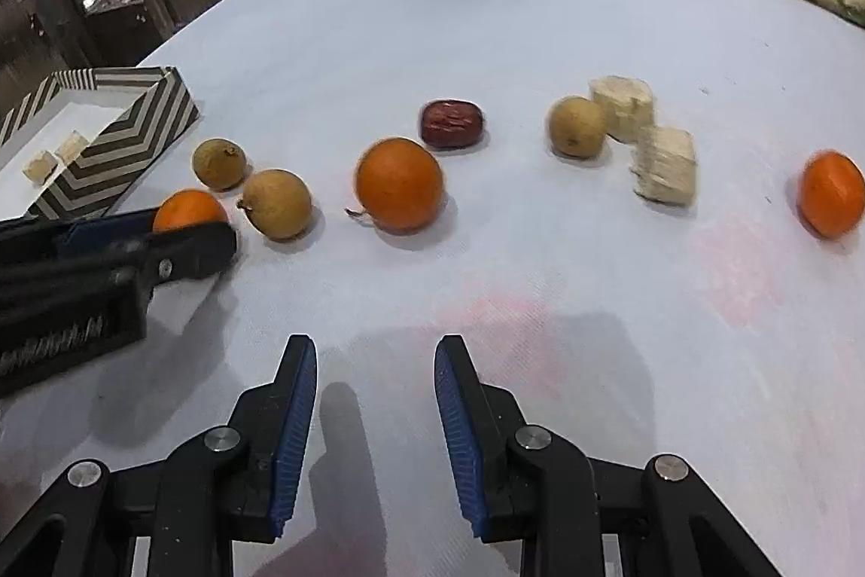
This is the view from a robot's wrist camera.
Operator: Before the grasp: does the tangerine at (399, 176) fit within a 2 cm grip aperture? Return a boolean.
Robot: false
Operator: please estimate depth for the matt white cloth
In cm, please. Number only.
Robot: 11.3
